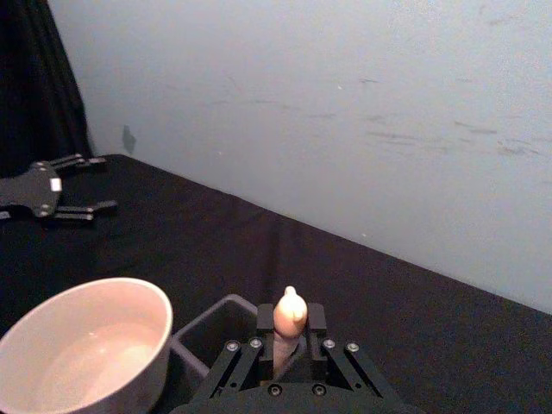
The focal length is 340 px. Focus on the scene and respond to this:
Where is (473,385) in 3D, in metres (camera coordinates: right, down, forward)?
(0.178, 0.159, 0.301)

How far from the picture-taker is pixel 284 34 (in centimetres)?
43.3

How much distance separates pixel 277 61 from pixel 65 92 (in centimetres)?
68.3

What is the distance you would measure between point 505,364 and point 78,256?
0.531m

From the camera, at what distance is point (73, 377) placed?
296 mm

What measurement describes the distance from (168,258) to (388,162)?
0.319 m

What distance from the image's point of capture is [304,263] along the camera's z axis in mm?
448

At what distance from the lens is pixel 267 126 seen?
1.687 ft

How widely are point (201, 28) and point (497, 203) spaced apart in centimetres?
47.1

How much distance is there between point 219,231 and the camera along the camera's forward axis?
52.2 cm

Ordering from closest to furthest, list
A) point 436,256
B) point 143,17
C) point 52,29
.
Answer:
point 436,256, point 143,17, point 52,29

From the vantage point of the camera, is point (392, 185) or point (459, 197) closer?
point (459, 197)

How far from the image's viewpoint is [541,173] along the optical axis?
317 mm

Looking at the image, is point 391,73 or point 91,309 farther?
point 391,73

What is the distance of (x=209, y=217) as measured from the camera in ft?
1.832

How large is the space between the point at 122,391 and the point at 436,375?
26.8 cm

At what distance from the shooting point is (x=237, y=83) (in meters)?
0.518

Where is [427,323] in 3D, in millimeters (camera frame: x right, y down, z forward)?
(162, 123, 356)

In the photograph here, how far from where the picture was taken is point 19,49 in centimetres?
80.3

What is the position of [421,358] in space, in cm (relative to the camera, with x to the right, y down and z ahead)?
(14.2, 14.6, 32.5)

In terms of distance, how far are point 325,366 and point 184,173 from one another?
24.89 inches

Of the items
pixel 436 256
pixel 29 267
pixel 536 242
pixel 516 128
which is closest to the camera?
pixel 516 128
